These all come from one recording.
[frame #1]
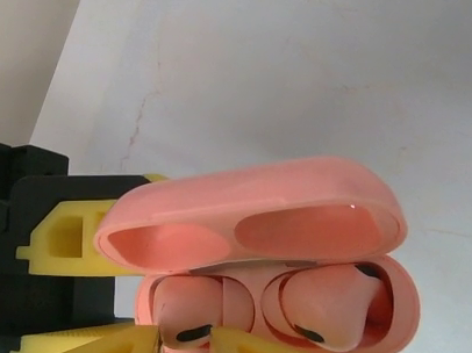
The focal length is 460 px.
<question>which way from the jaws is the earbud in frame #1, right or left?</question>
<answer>right</answer>
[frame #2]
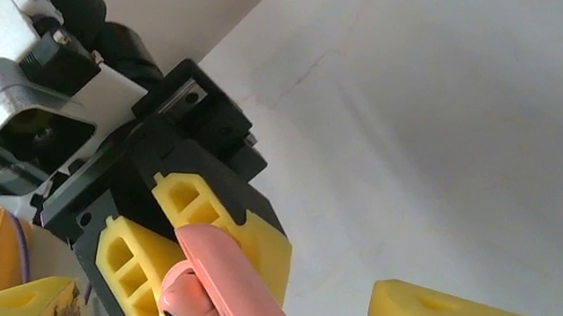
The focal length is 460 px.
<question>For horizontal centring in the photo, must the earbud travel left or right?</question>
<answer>right</answer>
